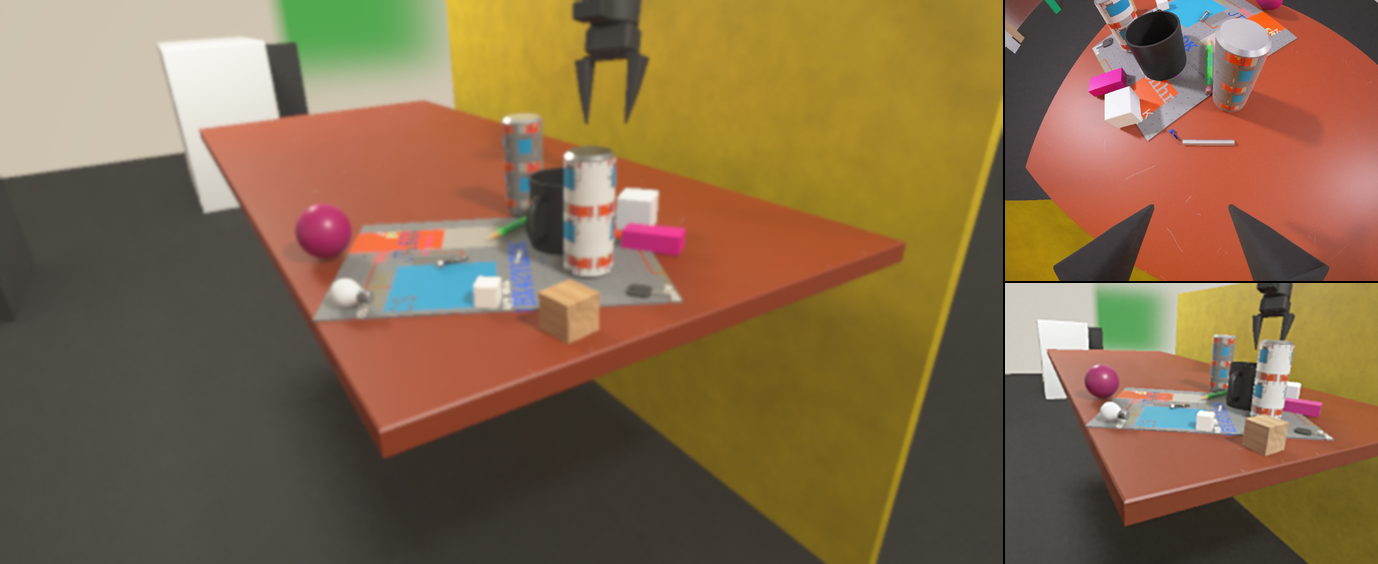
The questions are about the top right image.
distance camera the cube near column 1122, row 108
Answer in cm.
Somewhere near 22.4 cm.

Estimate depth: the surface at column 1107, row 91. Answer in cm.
Somewhere near 27.7 cm.

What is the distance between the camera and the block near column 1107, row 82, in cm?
Roughly 26.1 cm from the viewpoint.

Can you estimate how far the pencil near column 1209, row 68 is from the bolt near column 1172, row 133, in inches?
Roughly 4.7 in.

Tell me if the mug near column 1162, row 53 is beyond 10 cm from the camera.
Yes

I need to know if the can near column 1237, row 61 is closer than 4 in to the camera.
No

